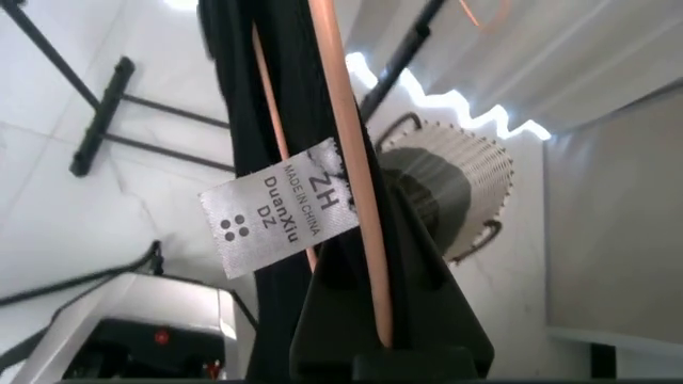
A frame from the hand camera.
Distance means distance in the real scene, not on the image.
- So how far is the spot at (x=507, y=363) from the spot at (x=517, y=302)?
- 0.221 m
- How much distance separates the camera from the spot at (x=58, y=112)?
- 1.028 m
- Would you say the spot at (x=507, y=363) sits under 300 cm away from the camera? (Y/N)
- Y
